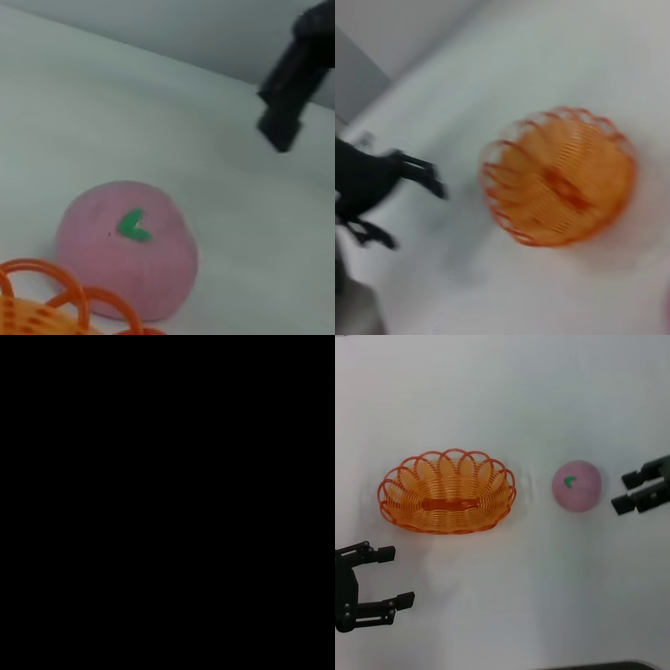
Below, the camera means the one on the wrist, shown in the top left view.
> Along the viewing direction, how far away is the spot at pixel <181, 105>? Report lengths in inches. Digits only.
28.4
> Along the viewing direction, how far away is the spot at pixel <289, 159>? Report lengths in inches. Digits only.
26.0
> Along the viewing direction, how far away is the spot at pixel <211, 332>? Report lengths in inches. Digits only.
16.0
